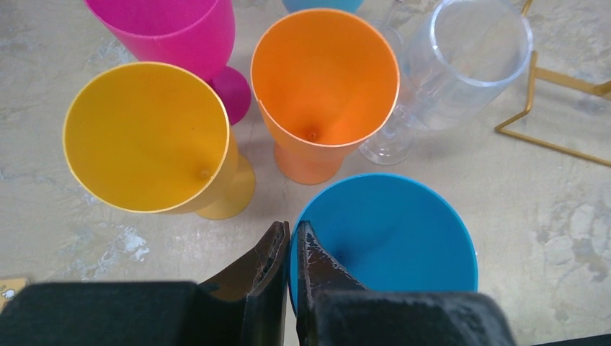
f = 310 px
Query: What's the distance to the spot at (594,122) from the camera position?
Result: I'd estimate 359 mm.
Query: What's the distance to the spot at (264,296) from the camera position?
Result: I'd estimate 67 mm.
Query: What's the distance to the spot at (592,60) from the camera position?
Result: I'd estimate 375 mm.
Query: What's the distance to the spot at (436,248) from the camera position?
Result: I'd estimate 149 mm.
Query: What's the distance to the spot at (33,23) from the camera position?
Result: I'd estimate 339 mm.
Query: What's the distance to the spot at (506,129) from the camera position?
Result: I'd estimate 352 mm.
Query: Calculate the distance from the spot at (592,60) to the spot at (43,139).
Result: About 633 mm apart.
